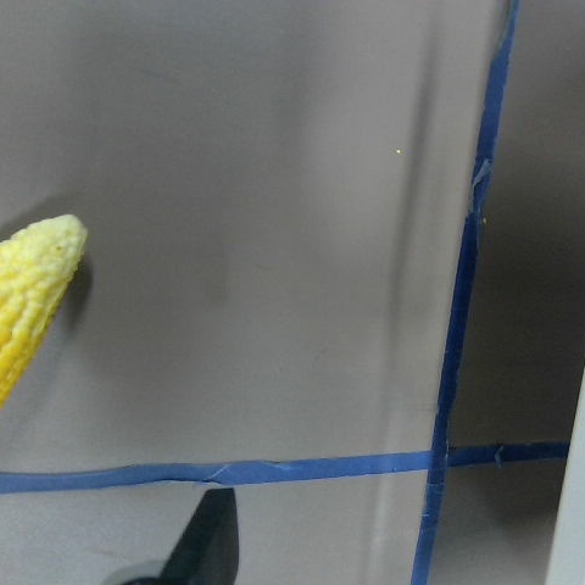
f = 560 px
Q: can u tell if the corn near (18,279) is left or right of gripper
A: Left
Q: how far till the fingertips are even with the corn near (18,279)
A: 2.8 cm
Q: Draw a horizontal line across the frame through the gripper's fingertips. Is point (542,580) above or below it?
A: Below
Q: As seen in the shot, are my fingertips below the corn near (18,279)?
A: Yes
